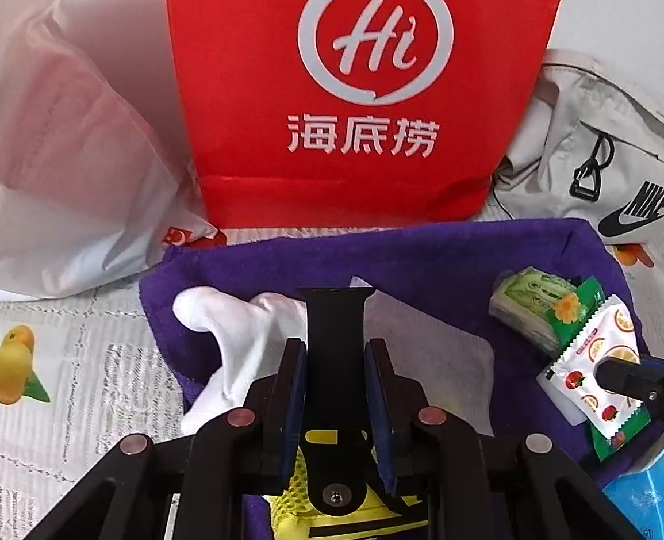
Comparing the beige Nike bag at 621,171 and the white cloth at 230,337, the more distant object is the beige Nike bag.
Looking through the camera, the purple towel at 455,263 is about 10.1 in away.
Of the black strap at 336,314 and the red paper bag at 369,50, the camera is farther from the red paper bag.
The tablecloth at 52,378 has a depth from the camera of 7.0 in.
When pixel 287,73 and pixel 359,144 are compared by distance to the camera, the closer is pixel 287,73.
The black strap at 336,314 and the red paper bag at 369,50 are 5.5 in apart.
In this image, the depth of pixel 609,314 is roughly 6.1 in.
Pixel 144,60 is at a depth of 8.8 in.
